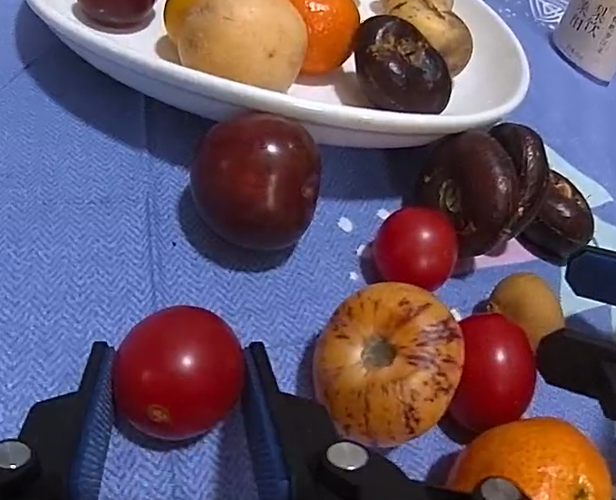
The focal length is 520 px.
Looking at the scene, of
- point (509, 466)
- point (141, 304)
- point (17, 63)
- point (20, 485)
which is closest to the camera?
point (20, 485)

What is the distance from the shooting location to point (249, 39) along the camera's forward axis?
15.7 centimetres

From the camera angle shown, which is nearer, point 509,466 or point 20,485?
point 20,485

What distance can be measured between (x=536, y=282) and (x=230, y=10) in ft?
0.436

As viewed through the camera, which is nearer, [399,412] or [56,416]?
[56,416]

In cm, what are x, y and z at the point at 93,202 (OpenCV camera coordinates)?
(-6.7, -1.5, 15.1)

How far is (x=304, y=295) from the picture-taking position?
155mm

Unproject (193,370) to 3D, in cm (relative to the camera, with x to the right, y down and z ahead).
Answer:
(-2.3, 2.5, 10.2)

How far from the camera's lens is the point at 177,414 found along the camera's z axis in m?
0.101

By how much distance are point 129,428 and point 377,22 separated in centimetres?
17.2

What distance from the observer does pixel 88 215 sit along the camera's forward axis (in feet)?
0.485

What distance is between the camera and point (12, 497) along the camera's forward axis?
0.063m

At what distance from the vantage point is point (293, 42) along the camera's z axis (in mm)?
166

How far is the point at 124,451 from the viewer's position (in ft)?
0.360

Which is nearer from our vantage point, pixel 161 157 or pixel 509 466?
pixel 509 466

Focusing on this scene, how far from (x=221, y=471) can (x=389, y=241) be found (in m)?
0.082

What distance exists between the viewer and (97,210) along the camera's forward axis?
0.492 ft

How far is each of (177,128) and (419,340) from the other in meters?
0.120

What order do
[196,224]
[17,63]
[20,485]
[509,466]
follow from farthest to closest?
[17,63] → [196,224] → [509,466] → [20,485]

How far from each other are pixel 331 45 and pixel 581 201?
0.410ft

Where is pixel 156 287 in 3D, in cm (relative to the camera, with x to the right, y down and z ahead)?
(-4.2, 1.1, 14.0)

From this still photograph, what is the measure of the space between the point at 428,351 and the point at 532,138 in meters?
0.105

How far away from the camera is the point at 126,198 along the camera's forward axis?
15.6 cm
